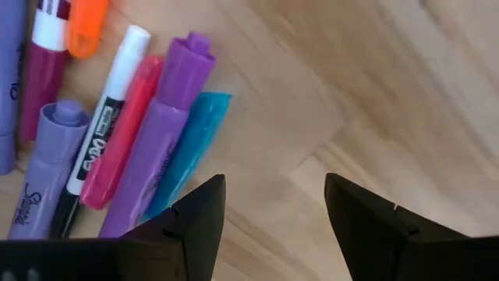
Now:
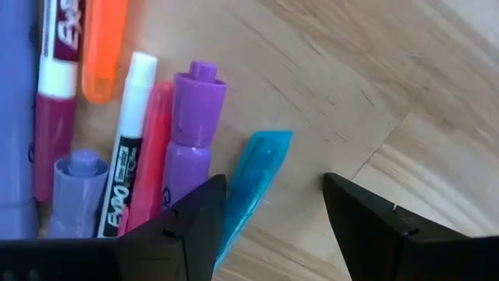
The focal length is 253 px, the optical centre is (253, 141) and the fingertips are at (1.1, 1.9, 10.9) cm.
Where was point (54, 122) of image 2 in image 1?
[43, 71]
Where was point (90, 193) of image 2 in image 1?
[70, 140]
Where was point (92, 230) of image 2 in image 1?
[67, 172]
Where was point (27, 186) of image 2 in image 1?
[7, 120]
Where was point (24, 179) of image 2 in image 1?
[4, 114]
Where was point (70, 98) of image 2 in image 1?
[59, 52]
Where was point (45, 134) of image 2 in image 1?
[35, 82]
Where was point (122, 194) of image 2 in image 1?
[100, 146]
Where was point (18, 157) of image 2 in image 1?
[2, 93]
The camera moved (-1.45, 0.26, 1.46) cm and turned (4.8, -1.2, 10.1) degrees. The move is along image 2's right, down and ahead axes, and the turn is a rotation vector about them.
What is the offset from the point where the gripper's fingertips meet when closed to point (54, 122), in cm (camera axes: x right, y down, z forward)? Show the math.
In image 1: (43, 71)
Lens distortion: small
With the camera's turn undone = (43, 71) rotated by (-4.8, 1.2, -10.1) degrees = (48, 130)
Disparity in y = 130 - 122 = 8 px, too small to triangulate
Depth by eye ≈ 9.4 cm
Right of the camera = (x - centre x) * depth / focal length = (54 - 253) * 9.4 / 253 = -7.4 cm
Down from the camera = (y - centre y) * depth / focal length = (122 - 141) * 9.4 / 253 = -0.7 cm
Offset = (right, down, depth) - fingertips = (-7.4, -0.7, 9.4) - (1.1, 1.9, 10.9) = (-8.5, -2.6, -1.5) cm
Would closing now pinch that exact spot? no
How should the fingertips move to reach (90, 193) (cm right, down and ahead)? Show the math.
In image 1: (70, 140)
Lens distortion: small, but the point shifts too little to triangulate reliably
Depth by eye ≈ 10.1 cm
Right of the camera = (x - centre x) * depth / focal length = (90 - 253) * 10.1 / 253 = -6.5 cm
Down from the camera = (y - centre y) * depth / focal length = (193 - 141) * 10.1 / 253 = 2.1 cm
Offset = (right, down, depth) - fingertips = (-6.5, 2.1, 10.1) - (1.1, 1.9, 10.9) = (-7.6, 0.2, -0.8) cm
Would closing now pinch that exact spot? no
